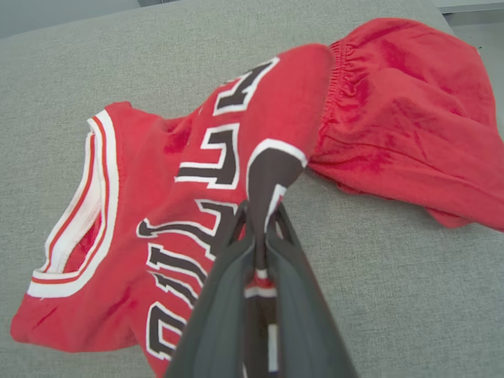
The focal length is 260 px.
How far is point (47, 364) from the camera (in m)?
0.195
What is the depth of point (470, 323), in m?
0.183
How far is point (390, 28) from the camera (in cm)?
21.3
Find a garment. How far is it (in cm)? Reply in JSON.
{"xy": [370, 107], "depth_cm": 17.9}
